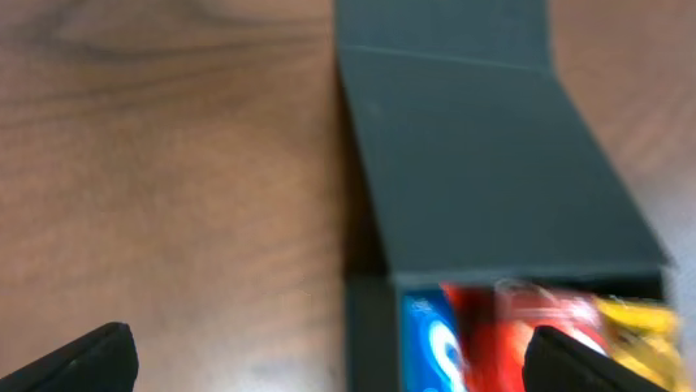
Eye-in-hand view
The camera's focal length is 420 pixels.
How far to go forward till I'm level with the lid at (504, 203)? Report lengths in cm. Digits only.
16.2
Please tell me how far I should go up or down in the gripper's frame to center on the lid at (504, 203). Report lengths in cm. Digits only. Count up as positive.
-4.6
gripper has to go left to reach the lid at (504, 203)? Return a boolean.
False
